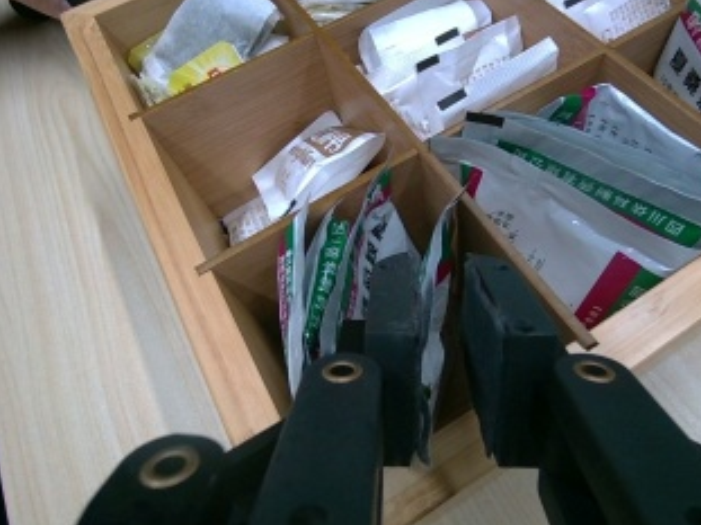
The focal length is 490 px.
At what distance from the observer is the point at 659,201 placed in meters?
0.115

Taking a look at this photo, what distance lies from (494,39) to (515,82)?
0.118 ft

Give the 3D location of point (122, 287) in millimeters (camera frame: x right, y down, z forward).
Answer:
(-101, 11, 228)

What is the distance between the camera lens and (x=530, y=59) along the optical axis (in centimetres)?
15.1

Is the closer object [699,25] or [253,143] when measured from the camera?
[699,25]

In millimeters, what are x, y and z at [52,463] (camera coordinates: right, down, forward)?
(-111, 76, 195)

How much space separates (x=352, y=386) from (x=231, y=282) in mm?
82

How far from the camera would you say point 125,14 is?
0.209m

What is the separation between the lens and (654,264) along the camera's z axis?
11.5 cm

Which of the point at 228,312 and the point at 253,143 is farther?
the point at 253,143

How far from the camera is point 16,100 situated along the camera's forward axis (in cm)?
30.8

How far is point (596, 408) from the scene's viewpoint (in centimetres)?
5.8

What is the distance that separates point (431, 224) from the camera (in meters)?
0.155

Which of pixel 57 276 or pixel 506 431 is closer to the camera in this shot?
pixel 506 431

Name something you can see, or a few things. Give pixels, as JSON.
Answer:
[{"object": "packet", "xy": [438, 287]}]

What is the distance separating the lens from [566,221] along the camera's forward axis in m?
0.129

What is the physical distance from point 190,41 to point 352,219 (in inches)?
4.63

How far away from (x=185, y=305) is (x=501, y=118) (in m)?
0.096
